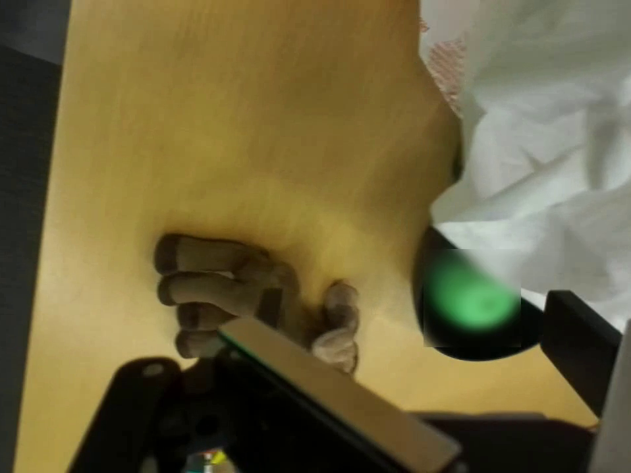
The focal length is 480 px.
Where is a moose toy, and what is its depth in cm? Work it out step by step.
Pixel: (211, 289)
Edges: (157, 293), (358, 313)
Size in pixels = sqrt((358 - 157)^2 + (313 - 293)^2) = 202 px
True size ≈ 19.0 cm
Depth = focal length * true size / size in pixels = 480 * 19.0 / 202 = 45.1 cm
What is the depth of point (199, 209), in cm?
40.8
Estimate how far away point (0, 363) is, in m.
1.470
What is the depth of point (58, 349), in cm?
46.6
